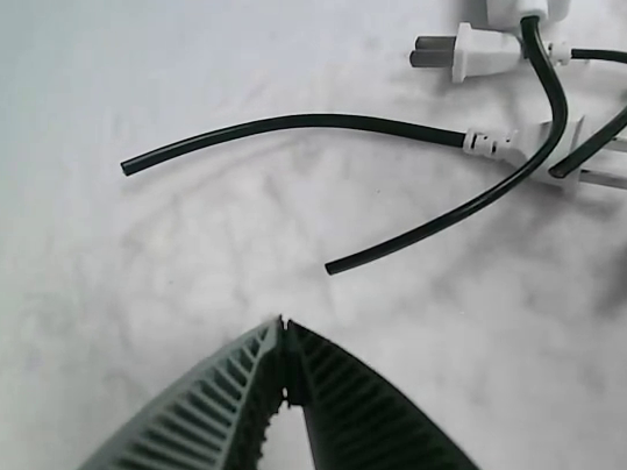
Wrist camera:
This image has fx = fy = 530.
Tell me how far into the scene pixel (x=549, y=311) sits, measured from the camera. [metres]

0.141m.

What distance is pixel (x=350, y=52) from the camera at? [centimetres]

Roughly 17.7cm.

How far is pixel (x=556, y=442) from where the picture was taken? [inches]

5.2in.

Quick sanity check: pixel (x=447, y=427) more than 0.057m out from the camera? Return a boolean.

True

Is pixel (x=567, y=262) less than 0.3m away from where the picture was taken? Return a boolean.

True

